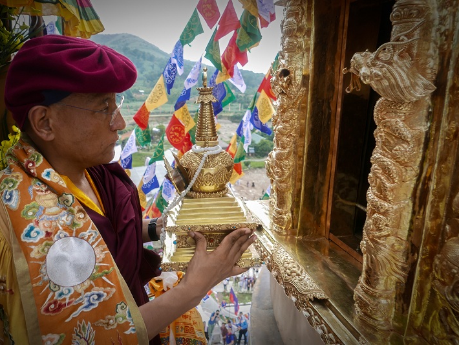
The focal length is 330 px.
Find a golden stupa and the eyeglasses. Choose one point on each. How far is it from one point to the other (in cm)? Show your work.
Golden stupa: pixel (203, 195), depth ≈ 88.8 cm
Eyeglasses: pixel (105, 109), depth ≈ 68.2 cm
Gap across the image ≈ 27.8 cm
Depth gap = 88.8 - 68.2 = 20.6 cm
Distance = √(gap across the image² + depth gap²) = √(27.8² + 20.6²) = 34.6 cm
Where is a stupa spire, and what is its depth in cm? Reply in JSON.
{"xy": [205, 115], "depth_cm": 88.7}
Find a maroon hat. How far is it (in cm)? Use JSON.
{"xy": [63, 72], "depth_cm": 59.8}
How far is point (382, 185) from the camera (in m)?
0.69
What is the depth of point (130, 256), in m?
0.78
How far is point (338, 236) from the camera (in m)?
1.14
